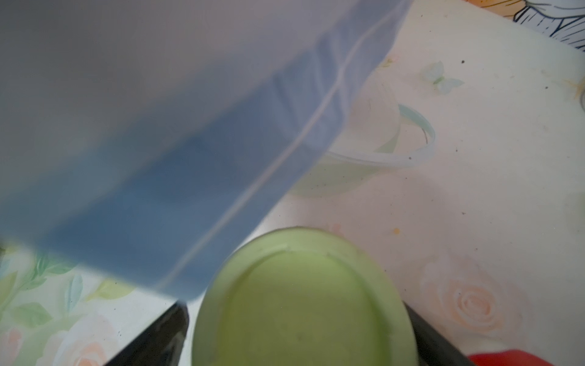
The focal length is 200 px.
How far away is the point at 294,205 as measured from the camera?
21.9 centimetres

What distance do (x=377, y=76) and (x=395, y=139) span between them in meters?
0.083

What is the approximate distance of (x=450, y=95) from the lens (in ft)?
0.793

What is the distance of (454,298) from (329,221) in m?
0.128

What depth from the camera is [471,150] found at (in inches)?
8.77

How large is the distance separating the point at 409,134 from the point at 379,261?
13.6 cm

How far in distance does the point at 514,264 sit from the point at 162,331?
0.283 metres

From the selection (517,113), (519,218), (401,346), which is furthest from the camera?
(517,113)

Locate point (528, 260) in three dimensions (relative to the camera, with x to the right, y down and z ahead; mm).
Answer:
(226, 60, 191)

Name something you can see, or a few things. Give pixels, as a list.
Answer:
- red lid [513,357]
- lidded jar [300,301]

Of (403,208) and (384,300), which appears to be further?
(403,208)

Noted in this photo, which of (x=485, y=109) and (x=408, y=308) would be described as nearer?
(x=408, y=308)

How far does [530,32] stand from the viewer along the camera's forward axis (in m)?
0.257

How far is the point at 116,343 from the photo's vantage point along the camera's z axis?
19.7 centimetres

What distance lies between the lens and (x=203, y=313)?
0.254 feet

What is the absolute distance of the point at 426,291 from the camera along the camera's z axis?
190 millimetres

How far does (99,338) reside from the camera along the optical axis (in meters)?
0.199

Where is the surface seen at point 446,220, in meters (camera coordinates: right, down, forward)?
(0.160, 0.027, 0.205)
